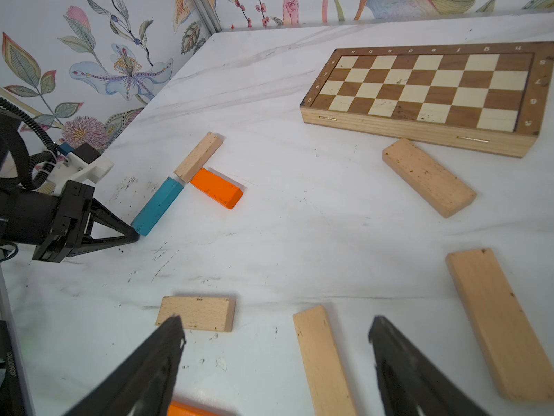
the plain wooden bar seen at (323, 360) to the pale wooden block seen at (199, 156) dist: 0.31 m.
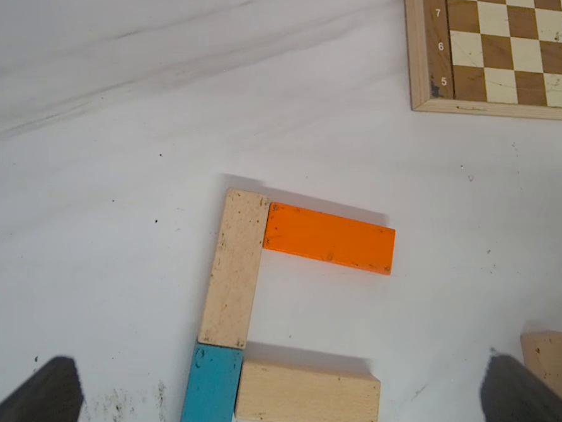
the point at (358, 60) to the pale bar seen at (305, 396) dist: 0.22 m.
